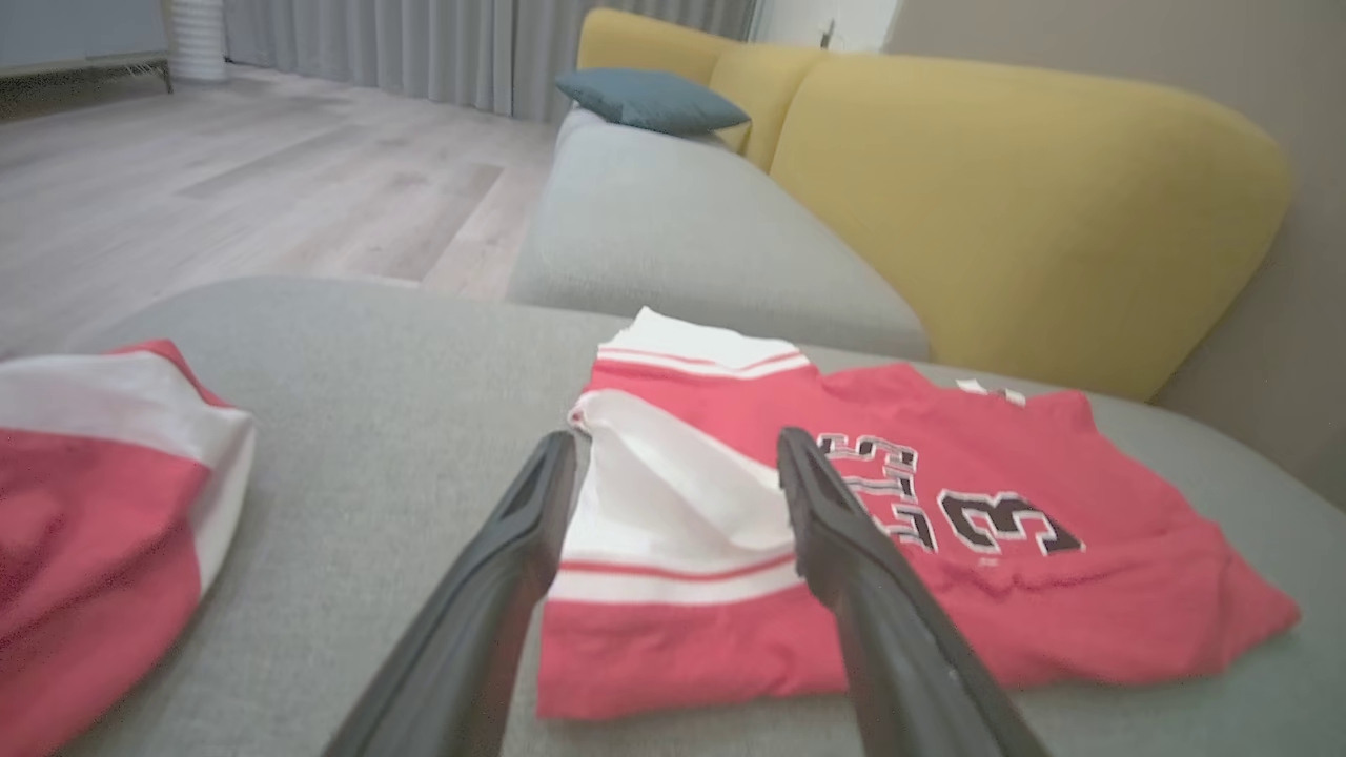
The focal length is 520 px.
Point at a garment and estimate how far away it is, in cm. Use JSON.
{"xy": [123, 443], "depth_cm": 16.6}
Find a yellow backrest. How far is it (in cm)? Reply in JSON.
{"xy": [1058, 201], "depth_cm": 58.2}
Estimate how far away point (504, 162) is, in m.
2.226
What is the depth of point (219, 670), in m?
0.160
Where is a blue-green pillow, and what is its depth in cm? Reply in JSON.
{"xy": [656, 101], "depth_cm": 151.3}
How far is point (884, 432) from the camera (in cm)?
33.0
